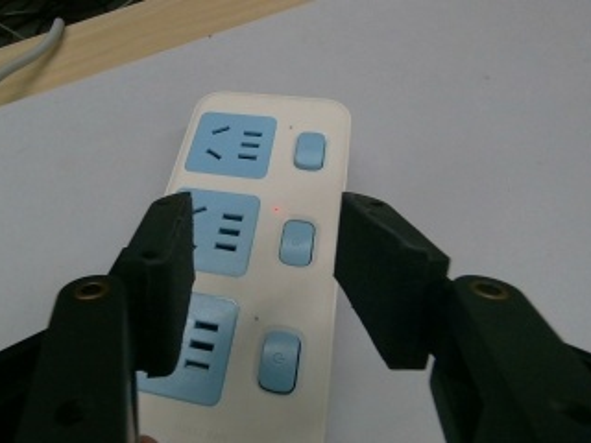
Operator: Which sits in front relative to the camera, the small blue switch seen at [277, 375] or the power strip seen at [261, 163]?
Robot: The small blue switch.
